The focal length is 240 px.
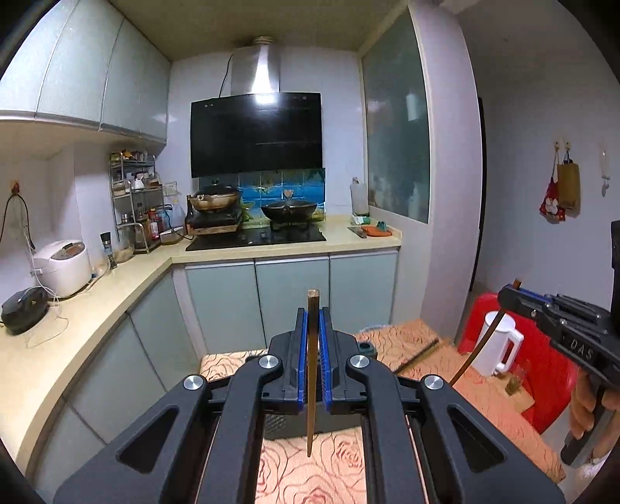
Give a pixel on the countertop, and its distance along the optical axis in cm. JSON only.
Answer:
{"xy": [116, 286], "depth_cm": 70.4}

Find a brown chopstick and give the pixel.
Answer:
(312, 372)

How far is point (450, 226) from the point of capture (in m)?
0.911

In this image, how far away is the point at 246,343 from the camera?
4.164 feet

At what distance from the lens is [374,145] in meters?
1.397

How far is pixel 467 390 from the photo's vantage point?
39.2 cm

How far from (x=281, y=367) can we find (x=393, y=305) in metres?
1.355

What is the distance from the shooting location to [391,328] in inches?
25.64

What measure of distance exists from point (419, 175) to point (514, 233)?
1.453 metres

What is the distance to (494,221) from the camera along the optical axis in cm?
176.6

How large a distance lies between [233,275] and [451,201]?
1.063 meters

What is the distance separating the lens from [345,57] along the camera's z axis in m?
1.296

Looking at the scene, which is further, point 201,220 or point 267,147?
point 267,147

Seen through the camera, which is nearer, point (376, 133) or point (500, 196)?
point (376, 133)

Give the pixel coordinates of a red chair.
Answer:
(550, 372)

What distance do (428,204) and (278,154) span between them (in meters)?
0.935

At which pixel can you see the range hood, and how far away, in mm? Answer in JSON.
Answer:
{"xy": [255, 133], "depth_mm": 1306}

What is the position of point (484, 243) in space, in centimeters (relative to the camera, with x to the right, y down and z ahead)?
(175.4, -13.8, 192.7)

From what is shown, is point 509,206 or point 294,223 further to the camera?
point 509,206

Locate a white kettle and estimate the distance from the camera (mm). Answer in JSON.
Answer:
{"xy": [497, 343], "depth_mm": 603}

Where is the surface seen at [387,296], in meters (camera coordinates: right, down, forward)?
(0.444, 0.219, 1.300)

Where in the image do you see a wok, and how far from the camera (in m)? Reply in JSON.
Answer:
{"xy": [289, 211], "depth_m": 1.210}

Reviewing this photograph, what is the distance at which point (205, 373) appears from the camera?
49.7 centimetres
